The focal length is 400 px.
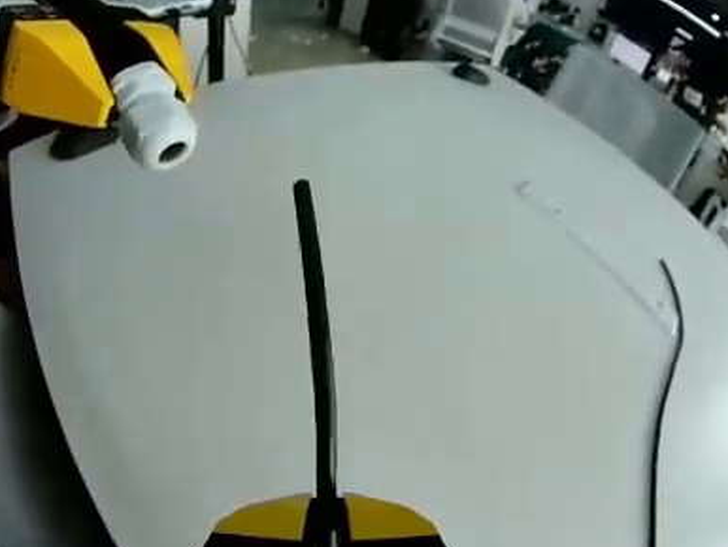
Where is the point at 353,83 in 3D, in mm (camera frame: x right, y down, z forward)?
(-10, -347, 673)

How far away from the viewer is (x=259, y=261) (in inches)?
12.97

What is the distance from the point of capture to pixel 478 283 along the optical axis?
37.1cm

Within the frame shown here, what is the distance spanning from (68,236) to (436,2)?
364.4cm

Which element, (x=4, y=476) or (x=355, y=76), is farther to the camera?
(x=355, y=76)

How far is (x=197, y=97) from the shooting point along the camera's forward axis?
532 millimetres

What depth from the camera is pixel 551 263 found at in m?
0.427

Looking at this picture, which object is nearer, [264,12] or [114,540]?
[114,540]

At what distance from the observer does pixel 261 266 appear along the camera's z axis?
32.6 centimetres

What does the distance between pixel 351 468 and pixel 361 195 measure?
0.939 ft

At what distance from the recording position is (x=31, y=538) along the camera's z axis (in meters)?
0.134

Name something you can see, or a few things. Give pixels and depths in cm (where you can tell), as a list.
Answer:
- cable (314, 325)
- gland (155, 121): 8.4 cm

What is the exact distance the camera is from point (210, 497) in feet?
0.638

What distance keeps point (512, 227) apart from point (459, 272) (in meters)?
0.130

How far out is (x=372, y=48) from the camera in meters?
3.273

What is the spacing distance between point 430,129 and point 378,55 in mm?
3204

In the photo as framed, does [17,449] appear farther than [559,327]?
No

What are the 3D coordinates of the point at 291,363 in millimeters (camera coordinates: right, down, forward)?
(-50, 63, 271)
